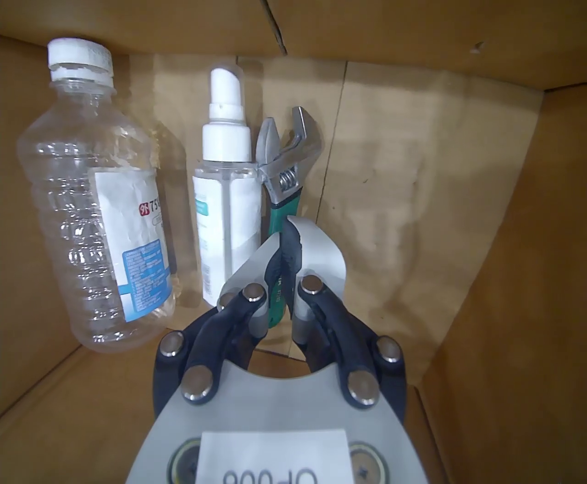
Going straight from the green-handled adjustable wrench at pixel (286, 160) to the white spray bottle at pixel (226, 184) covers 3.3 cm.
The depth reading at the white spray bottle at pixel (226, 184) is 11.0 cm.
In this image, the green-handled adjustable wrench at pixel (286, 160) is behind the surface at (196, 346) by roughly 4.5 cm.
